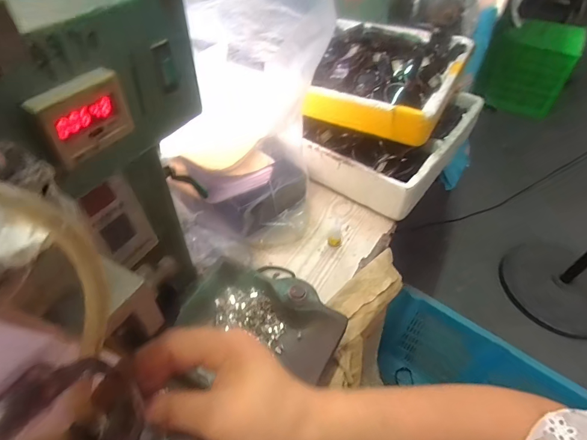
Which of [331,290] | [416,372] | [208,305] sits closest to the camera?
[208,305]

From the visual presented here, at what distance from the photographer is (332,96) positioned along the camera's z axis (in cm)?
62.1

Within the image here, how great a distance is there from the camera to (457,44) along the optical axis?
0.76 metres

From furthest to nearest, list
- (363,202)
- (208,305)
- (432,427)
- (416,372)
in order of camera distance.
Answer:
(416,372), (363,202), (208,305), (432,427)

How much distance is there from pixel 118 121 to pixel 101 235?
11.6 cm

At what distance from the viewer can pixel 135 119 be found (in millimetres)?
221

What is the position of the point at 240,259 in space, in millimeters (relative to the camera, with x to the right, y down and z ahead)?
(-82, 63, 548)

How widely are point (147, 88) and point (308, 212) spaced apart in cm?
43.4

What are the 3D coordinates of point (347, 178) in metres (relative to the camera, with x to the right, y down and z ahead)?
(0.096, -0.075, 0.628)

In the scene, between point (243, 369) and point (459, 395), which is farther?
point (459, 395)

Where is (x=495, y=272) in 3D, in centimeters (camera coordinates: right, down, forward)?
(87.6, 22.8, 152.1)

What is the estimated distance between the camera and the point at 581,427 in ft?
0.83

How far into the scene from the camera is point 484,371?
90.3 centimetres

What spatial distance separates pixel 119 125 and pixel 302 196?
0.43 meters

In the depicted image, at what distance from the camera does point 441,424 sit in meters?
0.28

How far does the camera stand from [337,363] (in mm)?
444

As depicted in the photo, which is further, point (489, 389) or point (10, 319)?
point (489, 389)

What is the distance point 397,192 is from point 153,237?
0.40m

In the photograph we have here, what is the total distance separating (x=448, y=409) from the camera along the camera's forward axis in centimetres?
28.4

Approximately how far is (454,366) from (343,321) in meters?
0.75

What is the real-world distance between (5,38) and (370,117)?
0.58 m

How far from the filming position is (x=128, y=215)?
0.29 m

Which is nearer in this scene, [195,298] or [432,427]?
[432,427]
